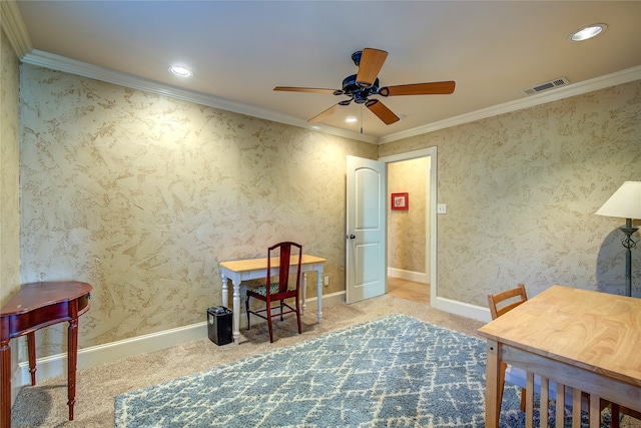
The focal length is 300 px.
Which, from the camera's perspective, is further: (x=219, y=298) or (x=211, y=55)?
(x=219, y=298)

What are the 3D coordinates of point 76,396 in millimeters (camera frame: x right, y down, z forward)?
(-1667, 1246, 2035)

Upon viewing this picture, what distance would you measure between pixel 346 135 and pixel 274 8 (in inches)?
102

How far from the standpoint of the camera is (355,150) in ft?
14.4

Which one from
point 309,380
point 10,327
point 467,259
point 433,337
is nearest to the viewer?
point 10,327

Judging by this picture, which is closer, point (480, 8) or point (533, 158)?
point (480, 8)

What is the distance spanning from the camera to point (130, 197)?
2602 mm

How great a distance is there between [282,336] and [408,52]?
2.76m

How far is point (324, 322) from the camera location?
342cm

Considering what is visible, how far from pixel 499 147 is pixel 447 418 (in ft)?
9.11

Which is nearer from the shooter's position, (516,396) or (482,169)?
(516,396)

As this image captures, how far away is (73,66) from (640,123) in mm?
4588

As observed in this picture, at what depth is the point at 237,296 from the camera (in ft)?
9.01

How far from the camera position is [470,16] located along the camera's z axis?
178cm

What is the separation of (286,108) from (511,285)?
3.15 meters

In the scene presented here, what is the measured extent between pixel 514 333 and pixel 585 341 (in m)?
0.25

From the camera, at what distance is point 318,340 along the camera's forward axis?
2898 mm

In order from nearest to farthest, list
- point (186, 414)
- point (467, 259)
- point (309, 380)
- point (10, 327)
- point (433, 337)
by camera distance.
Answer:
point (10, 327) → point (186, 414) → point (309, 380) → point (433, 337) → point (467, 259)

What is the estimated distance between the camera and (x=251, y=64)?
239cm

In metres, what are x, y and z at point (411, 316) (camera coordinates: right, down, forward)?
(1.09, 1.23, 3.59)

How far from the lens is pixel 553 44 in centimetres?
206

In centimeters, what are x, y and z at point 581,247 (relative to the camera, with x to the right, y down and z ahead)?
(242, 31, 277)

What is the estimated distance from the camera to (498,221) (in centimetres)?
335
